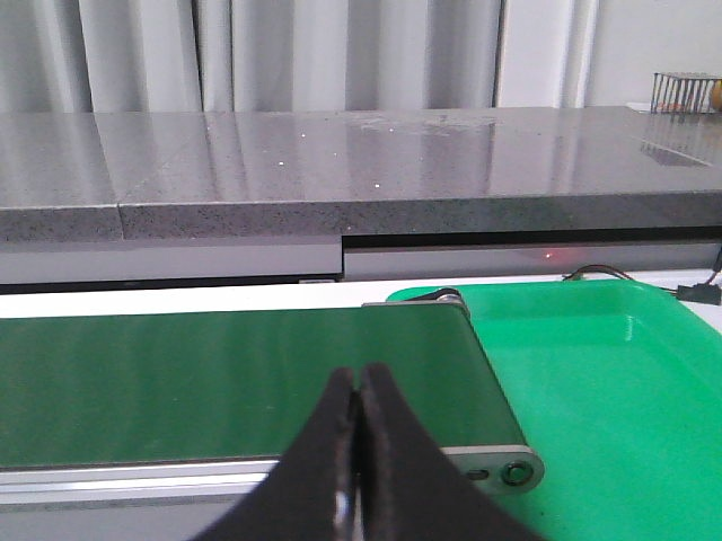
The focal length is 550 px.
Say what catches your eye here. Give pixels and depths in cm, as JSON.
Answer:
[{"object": "green tray", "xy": [609, 384], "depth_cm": 43.5}]

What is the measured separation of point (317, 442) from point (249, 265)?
530 mm

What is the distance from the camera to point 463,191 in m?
0.595

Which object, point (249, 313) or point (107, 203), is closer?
point (249, 313)

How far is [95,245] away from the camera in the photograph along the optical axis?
1.891 ft

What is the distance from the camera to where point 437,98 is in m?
1.160

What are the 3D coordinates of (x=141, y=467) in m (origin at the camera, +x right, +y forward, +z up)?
(-0.105, 0.272, -0.102)

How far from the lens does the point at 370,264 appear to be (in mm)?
613

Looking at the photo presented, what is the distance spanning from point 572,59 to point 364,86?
415 millimetres

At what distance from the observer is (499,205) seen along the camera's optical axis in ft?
1.894

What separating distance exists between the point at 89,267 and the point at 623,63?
41.41 inches

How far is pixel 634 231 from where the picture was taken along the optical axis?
61.6 cm

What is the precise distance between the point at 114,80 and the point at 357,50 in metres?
0.479

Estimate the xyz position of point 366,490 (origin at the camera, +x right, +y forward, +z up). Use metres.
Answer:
(0.001, 0.094, -0.039)

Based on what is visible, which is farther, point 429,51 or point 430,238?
point 429,51

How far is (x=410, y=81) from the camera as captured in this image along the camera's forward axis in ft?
3.710

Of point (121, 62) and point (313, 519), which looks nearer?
point (313, 519)

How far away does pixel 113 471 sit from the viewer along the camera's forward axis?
0.270 metres
